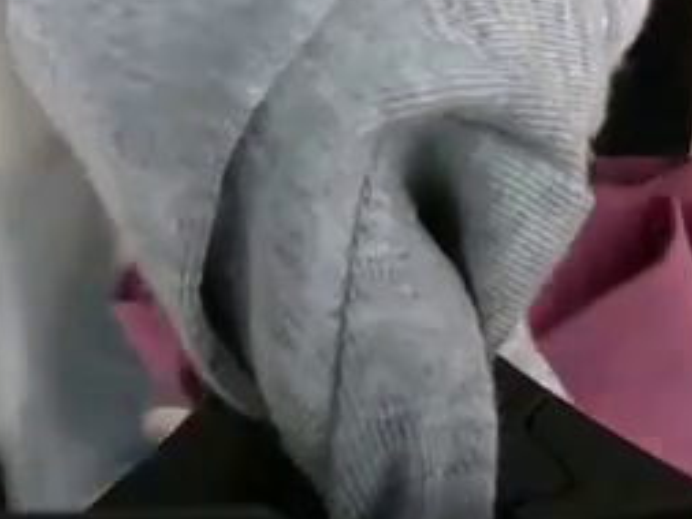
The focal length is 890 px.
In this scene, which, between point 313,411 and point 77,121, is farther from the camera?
point 77,121

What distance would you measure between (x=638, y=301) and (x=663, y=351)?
0.042ft

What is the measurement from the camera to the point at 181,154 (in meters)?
0.086

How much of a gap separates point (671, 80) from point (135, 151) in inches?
8.82

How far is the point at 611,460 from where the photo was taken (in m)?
0.067

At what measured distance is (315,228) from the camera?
0.078m

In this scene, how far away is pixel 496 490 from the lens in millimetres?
64

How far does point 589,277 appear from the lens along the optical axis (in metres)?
0.180

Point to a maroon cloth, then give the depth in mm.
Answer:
[646,310], 182 mm

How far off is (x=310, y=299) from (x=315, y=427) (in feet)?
0.039

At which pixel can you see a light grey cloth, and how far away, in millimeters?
(346, 53), 83 millimeters

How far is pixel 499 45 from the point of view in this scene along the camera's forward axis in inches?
3.36

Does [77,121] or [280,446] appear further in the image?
[77,121]

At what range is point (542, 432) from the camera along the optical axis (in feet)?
0.233

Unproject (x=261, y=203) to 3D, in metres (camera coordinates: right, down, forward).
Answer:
(-0.008, -0.005, 0.081)

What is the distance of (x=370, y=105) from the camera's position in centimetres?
8.1

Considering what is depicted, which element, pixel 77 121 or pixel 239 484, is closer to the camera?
pixel 239 484

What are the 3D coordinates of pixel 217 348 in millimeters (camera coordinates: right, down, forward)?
(-12, 8, 84)
